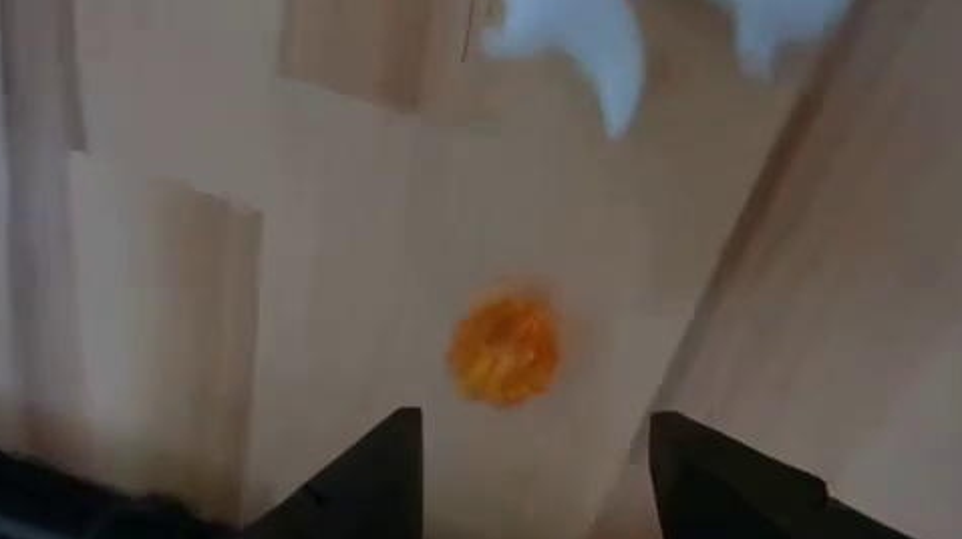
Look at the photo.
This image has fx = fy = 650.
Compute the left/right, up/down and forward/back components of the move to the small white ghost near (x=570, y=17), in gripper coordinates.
1 millimeter right, 68 millimeters up, 25 millimeters forward
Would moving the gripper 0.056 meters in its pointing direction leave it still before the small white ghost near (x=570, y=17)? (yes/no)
No
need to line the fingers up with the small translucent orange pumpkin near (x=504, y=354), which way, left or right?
Left
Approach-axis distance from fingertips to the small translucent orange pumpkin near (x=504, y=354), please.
32 millimeters
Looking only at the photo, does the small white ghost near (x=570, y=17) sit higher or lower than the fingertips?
Higher
